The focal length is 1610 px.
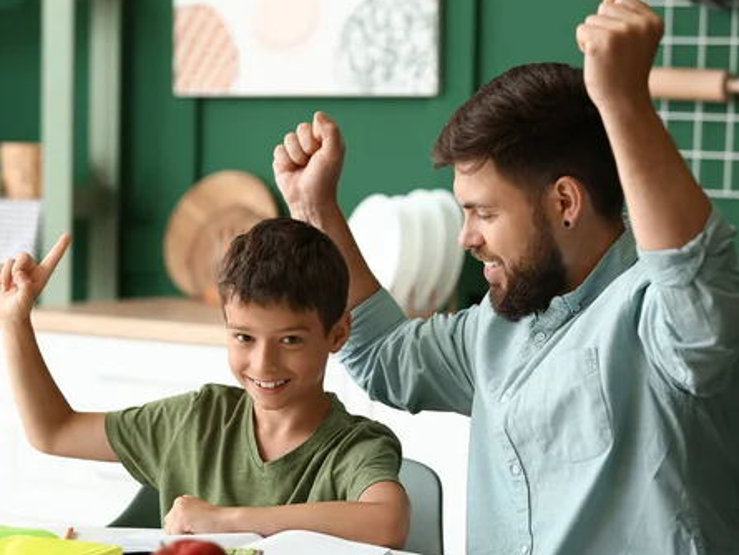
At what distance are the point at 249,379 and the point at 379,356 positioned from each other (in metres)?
0.29

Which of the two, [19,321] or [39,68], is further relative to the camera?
[39,68]

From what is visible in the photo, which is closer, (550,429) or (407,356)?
(550,429)

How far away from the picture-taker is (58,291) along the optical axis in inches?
146

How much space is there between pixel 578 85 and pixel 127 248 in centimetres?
233

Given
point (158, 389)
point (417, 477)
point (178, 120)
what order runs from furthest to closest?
point (178, 120), point (158, 389), point (417, 477)

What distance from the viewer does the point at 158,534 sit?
1.78 m

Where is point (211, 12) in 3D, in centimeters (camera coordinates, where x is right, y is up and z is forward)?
(-38, 63, 383)

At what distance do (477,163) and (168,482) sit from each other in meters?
0.57

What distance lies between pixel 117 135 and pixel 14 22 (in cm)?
46

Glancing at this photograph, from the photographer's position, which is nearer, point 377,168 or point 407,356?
point 407,356

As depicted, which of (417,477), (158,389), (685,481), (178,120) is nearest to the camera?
(685,481)

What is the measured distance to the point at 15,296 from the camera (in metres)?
1.92

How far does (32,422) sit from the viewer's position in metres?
2.06

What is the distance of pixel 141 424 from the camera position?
2.07 meters

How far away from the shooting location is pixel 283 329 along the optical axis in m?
1.90

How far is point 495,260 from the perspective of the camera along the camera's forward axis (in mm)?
1871

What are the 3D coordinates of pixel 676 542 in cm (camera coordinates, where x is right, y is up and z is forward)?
(33, -28, 172)

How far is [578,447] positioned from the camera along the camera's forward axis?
178 cm

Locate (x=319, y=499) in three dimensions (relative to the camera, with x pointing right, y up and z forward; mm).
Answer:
(-59, -264, 1907)

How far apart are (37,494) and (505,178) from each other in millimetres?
1964

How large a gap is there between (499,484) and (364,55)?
1.91m

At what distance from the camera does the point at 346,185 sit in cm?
373
